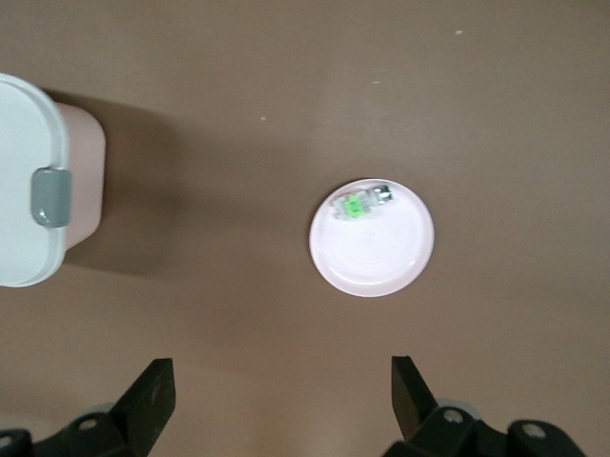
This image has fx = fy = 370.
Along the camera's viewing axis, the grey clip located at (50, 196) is 40.0 centimetres out.
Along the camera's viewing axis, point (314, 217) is 56.6 centimetres out.
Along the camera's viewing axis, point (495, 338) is 61.3 centimetres out.
